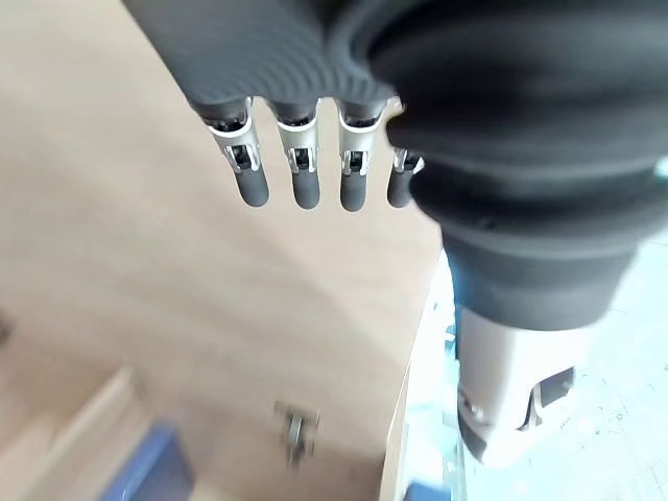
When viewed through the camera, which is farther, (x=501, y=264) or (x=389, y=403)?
(x=389, y=403)

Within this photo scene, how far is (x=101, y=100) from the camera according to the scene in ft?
1.025

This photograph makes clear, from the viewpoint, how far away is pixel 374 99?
0.070 m

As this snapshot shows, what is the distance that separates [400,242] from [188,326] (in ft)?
1.006

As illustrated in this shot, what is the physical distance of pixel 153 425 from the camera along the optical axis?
1.770 ft

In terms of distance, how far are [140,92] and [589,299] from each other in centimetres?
37.0

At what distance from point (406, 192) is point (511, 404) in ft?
0.293

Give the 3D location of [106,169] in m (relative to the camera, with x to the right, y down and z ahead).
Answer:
(-0.258, -0.099, 0.346)

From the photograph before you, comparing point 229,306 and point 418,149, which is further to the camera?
point 229,306

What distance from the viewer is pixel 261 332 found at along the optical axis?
378 millimetres

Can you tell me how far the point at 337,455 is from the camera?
1.427 ft

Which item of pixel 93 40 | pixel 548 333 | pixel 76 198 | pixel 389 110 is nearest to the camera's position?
pixel 548 333

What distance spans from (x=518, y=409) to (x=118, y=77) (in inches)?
15.66

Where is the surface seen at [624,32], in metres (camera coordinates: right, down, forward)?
(0.029, -0.024, 0.033)

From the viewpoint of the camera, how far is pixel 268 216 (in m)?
0.307

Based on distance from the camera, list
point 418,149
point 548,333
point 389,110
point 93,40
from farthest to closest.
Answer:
point 93,40, point 389,110, point 548,333, point 418,149

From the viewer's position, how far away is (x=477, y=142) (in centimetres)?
5.0

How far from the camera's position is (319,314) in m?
0.339

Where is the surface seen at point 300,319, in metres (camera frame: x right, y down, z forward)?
(-0.048, 0.066, 0.350)

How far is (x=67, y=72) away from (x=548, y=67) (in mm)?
434

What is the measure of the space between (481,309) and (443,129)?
2.38 inches

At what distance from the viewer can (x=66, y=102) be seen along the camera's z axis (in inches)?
12.82

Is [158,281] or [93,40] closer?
[93,40]
